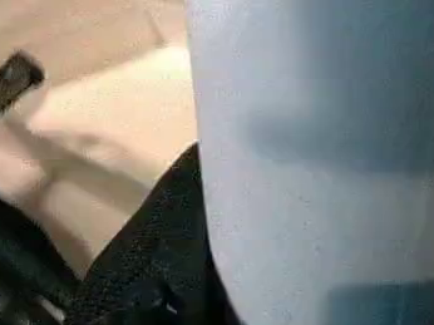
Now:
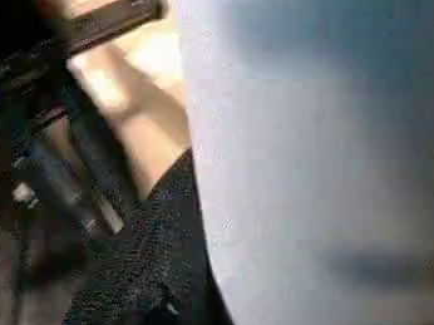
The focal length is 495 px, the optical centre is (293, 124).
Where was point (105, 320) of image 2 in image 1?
on the gripper
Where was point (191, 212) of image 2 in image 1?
on the gripper
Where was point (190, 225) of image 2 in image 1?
on the gripper
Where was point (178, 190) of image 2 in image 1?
on the gripper
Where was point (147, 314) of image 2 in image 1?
on the gripper
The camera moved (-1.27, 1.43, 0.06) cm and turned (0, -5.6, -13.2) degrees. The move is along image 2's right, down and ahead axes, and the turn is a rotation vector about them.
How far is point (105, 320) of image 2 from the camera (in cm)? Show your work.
Same point in image 1: it moves with the camera, so can't triangulate
Estimated depth: about 6.2 cm
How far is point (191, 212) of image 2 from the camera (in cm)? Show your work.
Same point in image 1: it moves with the camera, so can't triangulate
Estimated depth: about 7.9 cm
